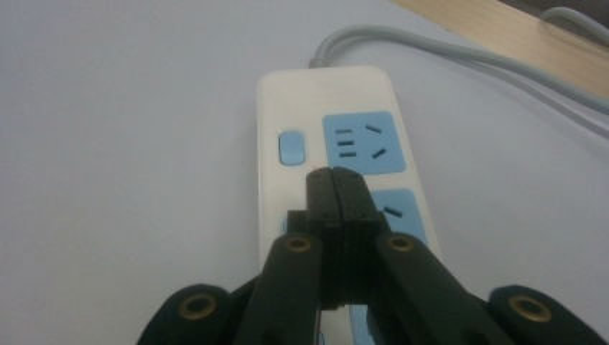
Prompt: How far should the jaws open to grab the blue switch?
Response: 1.1 cm.

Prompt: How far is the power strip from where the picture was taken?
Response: 15.0 cm.

